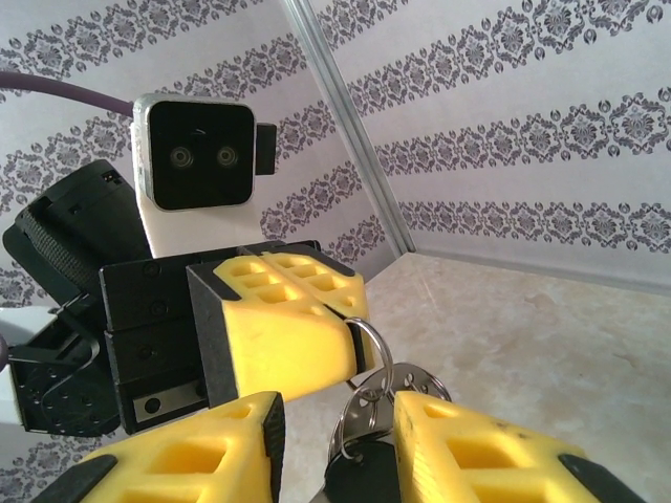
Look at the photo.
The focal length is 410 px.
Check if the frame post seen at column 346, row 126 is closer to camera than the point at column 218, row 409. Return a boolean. False
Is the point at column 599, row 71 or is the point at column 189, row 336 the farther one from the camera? The point at column 599, row 71 lies farther out.
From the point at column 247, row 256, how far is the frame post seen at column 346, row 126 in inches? About 29.4 inches, straight-line.
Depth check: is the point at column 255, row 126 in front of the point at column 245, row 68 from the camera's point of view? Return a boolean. True
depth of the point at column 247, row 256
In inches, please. 6.4 inches, roughly.
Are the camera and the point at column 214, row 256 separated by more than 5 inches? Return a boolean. True
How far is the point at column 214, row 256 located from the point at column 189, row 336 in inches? approx 1.3 inches
